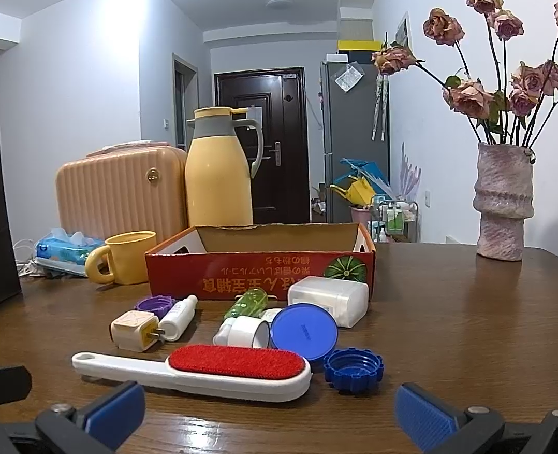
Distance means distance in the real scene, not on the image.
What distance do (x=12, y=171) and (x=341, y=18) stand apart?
360.9 cm

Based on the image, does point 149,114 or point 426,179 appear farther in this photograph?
point 149,114

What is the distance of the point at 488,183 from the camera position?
700 millimetres

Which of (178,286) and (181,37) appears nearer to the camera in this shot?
(178,286)

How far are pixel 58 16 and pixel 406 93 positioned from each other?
10.063 ft

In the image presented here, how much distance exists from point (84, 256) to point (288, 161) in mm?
4321

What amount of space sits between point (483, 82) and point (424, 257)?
888mm

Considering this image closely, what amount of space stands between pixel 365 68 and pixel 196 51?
2285 mm

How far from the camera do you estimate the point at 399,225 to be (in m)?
2.17

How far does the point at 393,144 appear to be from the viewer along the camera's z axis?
2.99 metres

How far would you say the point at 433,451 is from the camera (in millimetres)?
63

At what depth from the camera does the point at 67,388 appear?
0.31 m

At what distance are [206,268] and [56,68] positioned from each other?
132.30 inches

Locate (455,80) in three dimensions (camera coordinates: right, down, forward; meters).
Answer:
(0.324, -0.285, 0.631)

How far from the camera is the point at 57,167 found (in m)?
3.00

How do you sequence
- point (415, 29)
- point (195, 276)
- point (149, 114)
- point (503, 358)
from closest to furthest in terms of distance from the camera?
point (503, 358) < point (195, 276) < point (415, 29) < point (149, 114)

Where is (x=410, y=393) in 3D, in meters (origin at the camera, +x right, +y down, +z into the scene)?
(0.045, 0.054, 0.115)

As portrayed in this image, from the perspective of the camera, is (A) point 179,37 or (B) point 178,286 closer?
(B) point 178,286

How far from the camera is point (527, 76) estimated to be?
548 mm

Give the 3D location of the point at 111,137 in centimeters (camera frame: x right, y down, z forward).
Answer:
(-136.1, -78.0, 291.8)

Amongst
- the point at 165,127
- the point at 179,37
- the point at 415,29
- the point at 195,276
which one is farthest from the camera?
the point at 179,37

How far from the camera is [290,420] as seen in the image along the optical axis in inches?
10.77

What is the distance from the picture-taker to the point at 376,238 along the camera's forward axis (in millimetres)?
2475
